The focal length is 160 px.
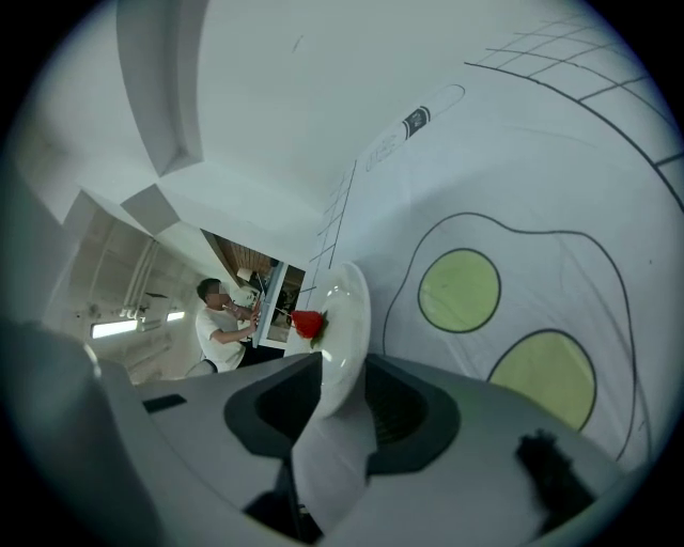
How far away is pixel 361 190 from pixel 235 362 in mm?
1509

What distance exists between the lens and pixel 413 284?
4.06 inches

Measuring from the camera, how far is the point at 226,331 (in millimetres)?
1035

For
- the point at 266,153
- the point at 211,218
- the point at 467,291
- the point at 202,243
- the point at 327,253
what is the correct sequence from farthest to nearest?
the point at 202,243, the point at 211,218, the point at 266,153, the point at 327,253, the point at 467,291

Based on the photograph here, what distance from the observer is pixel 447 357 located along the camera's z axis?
0.223 feet

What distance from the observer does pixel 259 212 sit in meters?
0.619

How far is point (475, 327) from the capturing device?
0.203ft

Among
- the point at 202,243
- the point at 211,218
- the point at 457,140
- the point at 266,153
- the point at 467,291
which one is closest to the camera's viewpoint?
the point at 467,291

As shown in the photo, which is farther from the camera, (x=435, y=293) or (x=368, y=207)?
(x=368, y=207)

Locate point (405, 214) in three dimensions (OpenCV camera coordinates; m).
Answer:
(0.054, -0.052, 0.133)

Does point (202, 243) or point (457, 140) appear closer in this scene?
point (457, 140)

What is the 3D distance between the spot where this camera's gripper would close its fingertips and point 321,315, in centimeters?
7.2

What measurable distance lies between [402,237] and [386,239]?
0.020m

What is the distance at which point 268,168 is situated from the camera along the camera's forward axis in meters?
0.539

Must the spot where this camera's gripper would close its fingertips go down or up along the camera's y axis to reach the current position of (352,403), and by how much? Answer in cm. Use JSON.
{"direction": "down", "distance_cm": 4.6}

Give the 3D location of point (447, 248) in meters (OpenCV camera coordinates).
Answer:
(0.063, -0.015, 0.090)

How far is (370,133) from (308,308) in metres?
0.476

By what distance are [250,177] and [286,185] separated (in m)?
0.177

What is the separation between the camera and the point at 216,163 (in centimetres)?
52.0

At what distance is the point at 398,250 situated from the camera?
0.416 ft

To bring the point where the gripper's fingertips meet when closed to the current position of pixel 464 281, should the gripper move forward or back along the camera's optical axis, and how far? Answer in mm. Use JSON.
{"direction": "back", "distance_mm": 32}

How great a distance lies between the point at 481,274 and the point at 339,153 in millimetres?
542

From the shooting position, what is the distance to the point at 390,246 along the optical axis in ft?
0.448

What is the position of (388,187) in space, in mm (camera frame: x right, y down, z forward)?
(51, -101, 174)

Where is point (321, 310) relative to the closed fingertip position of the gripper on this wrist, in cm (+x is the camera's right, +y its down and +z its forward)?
(-2.2, -0.8, 8.5)

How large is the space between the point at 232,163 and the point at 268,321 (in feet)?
3.058

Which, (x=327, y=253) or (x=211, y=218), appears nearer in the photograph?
(x=327, y=253)
